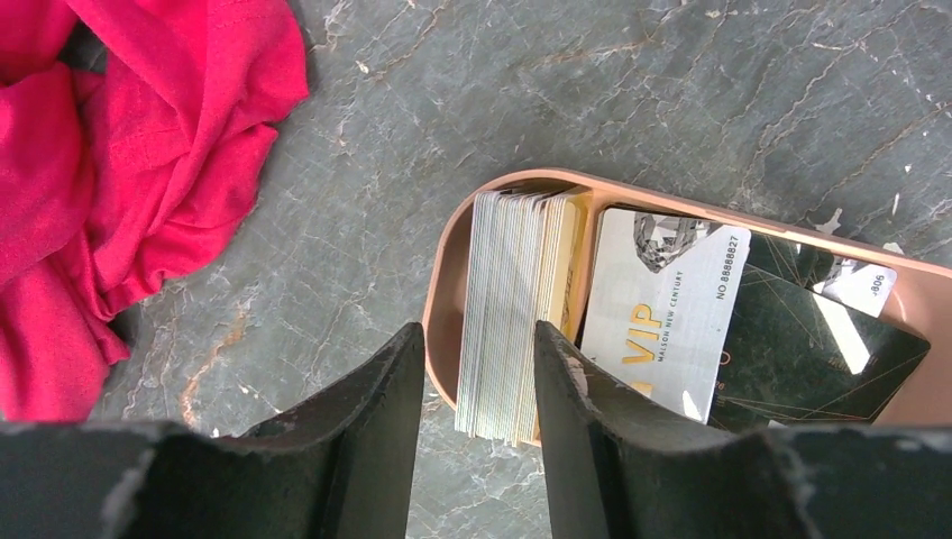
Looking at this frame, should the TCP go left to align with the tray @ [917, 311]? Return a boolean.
false
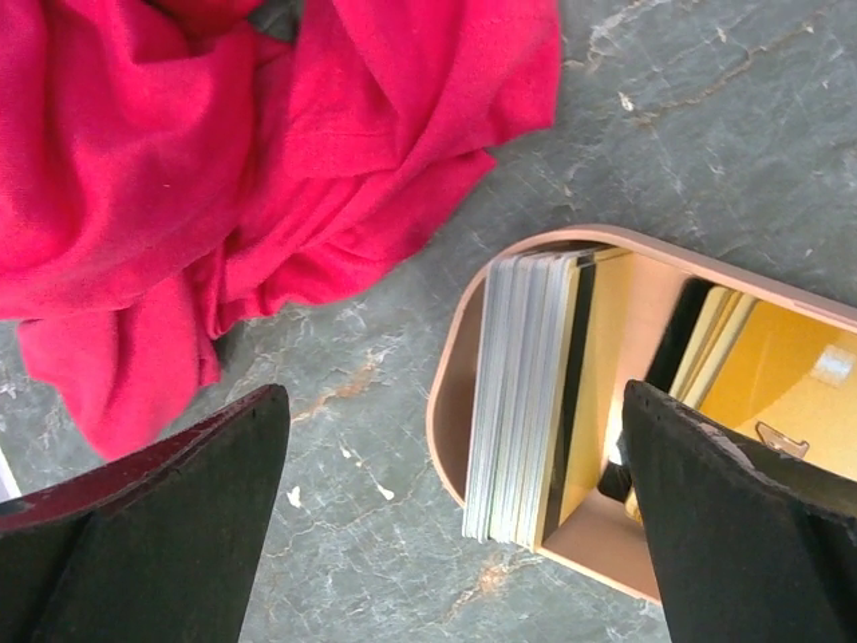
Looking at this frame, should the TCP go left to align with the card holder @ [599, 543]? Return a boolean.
false
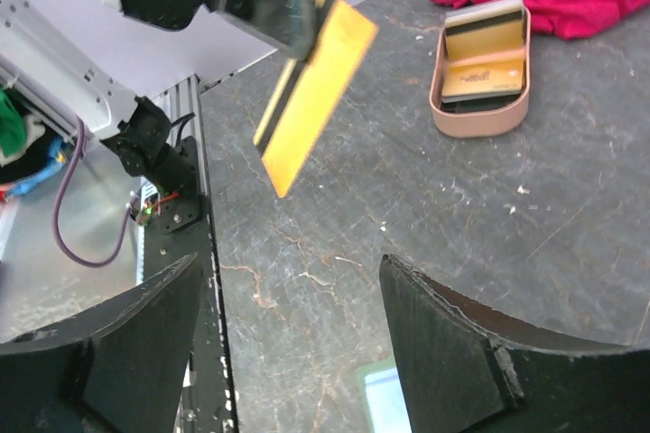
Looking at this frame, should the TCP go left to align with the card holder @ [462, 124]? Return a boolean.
false
